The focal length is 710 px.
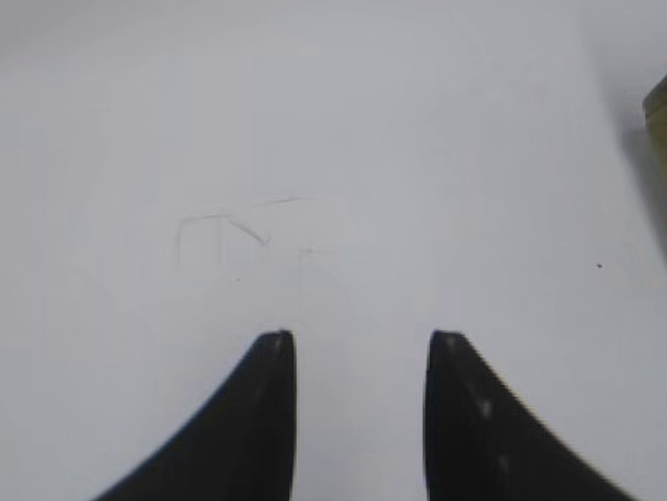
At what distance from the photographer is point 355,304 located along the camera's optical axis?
355 millimetres

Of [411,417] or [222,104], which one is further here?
[222,104]

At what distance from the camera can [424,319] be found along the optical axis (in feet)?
1.143

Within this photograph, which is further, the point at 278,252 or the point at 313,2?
the point at 313,2

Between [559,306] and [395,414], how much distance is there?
0.327 feet

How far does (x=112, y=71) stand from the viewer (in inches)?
18.63

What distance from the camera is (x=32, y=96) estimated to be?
0.460 metres

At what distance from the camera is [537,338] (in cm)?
34.1

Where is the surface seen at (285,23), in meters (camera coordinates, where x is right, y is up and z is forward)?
(-0.034, 0.163, 0.502)

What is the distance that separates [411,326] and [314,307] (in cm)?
4.9

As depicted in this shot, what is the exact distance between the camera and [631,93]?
1.464 feet

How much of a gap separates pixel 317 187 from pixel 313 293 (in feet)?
0.236

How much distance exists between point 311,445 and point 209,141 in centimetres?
20.0

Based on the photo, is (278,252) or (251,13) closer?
(278,252)

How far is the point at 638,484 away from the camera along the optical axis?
29.9 centimetres

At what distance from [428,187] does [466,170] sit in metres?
0.027

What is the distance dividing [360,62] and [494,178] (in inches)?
5.22

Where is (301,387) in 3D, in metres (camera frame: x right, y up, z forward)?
(-0.014, -0.062, 0.330)

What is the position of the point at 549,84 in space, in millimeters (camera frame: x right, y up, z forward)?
(140, 107, 453)

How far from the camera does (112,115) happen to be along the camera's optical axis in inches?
17.56

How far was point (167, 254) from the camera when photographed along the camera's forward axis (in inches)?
14.85
